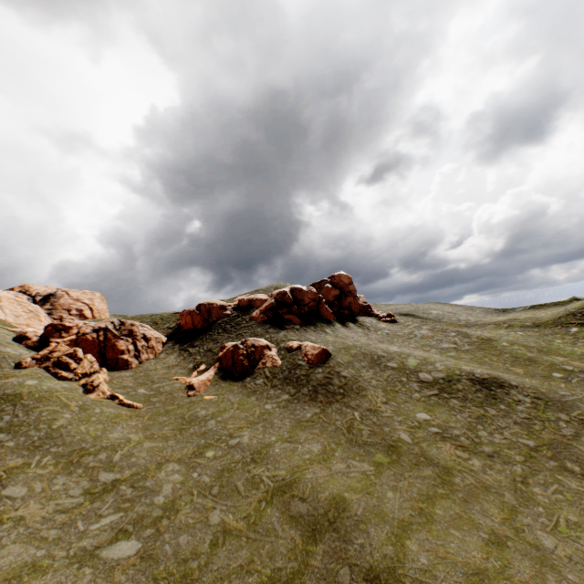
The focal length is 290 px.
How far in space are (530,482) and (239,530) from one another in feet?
56.2

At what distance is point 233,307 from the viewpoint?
43438mm

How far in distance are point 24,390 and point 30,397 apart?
3.47 feet

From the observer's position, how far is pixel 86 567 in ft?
40.1

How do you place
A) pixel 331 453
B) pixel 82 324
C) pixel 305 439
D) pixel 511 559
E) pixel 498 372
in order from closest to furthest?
pixel 511 559 → pixel 331 453 → pixel 305 439 → pixel 498 372 → pixel 82 324

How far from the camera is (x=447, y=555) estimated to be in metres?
12.6

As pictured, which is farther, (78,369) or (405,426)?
(78,369)

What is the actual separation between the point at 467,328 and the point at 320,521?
53.4m

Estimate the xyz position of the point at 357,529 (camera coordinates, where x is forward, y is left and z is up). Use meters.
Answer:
(13.88, -3.10, -11.30)

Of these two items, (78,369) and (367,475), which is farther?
(78,369)

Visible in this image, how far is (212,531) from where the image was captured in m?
14.2

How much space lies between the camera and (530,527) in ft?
47.2

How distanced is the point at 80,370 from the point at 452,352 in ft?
132

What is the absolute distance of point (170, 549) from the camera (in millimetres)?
13266

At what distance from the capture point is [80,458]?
1762cm

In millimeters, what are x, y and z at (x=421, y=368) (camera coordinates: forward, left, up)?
(29797, -13176, -7775)

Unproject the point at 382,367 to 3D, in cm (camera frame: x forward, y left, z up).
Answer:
(2964, -922, -764)

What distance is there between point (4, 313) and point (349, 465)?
59.1 metres

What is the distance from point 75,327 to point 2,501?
22885 millimetres

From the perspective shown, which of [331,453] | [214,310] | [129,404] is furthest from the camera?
[214,310]

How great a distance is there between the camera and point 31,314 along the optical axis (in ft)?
167

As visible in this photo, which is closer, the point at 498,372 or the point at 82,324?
the point at 498,372

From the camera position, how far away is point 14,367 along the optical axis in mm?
24641
